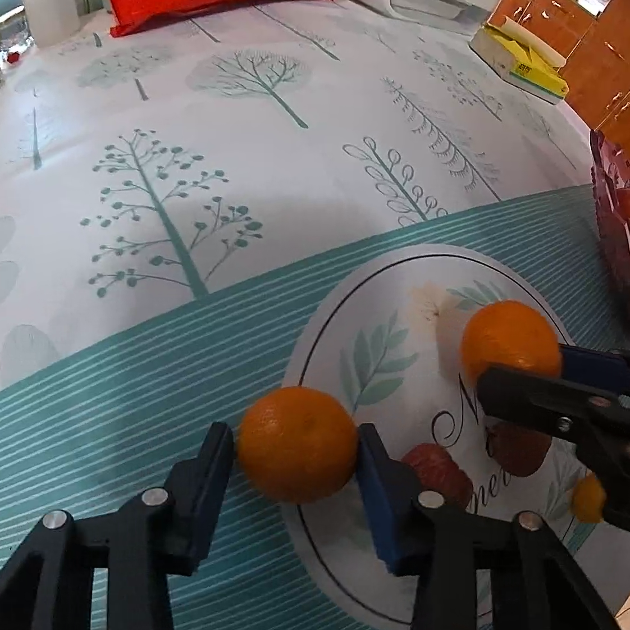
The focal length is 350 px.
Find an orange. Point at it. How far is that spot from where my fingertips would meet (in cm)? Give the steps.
Where the fingertips would meet: at (286, 436), depth ~ 13.1 cm
Orange: at (297, 443), depth ~ 9.8 cm
Forward = object depth - fingertip depth = 9.8 - 13.1 = -3.3 cm
Right of the fingertips ~ 0.3 cm
Down from the fingertips ~ -0.6 cm
Total distance = sqrt(forward**2 + right**2 + down**2) = sqrt((-3.3)**2 + 0.3**2 + (-0.6)**2) = 3.4 cm
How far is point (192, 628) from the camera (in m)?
0.100
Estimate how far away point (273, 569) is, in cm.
11.3
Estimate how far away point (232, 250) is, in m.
0.149
